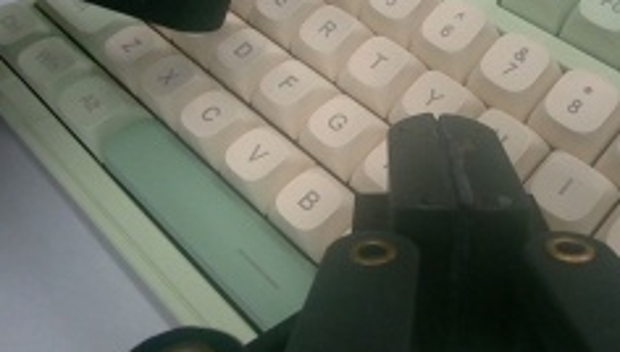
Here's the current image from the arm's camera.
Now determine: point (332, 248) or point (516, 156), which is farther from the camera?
Point (516, 156).
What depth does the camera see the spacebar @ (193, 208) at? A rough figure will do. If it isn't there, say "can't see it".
About 6 inches.
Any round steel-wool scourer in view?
Nope.
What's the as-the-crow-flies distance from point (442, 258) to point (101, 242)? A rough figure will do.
About 5 inches.
